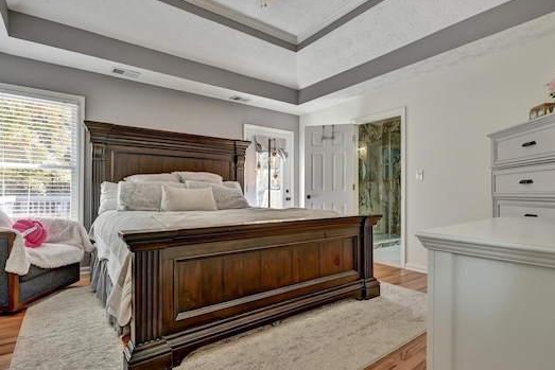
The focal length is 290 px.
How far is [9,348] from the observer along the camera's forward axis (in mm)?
1673

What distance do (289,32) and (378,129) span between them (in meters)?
3.45

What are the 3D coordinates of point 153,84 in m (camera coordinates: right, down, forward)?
(-1.67, -1.35, 3.81)

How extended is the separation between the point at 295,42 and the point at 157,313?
3923mm

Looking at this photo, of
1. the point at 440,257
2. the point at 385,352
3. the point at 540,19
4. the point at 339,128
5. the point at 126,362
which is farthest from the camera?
the point at 339,128

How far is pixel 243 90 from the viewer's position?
14.1ft

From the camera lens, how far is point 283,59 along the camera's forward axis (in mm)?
4267

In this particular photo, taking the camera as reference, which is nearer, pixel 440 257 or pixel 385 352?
pixel 440 257

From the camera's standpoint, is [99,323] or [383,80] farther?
[383,80]

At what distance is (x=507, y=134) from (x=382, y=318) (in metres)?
1.66

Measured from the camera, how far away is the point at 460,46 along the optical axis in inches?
123

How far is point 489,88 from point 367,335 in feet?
9.61

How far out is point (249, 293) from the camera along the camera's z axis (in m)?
2.00

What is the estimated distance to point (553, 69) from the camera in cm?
293

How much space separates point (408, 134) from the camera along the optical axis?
4037 millimetres

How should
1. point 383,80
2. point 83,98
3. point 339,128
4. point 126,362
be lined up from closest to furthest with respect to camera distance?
point 126,362 < point 83,98 < point 383,80 < point 339,128

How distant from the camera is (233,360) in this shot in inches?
65.2

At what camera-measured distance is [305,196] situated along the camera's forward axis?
5300mm

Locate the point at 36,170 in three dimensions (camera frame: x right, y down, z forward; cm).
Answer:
(-266, -16, 303)

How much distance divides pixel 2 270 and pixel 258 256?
203 cm

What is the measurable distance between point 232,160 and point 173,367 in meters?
3.19

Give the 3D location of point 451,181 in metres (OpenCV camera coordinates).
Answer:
(2.01, -0.03, 3.60)

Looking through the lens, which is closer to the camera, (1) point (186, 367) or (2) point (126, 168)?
(1) point (186, 367)
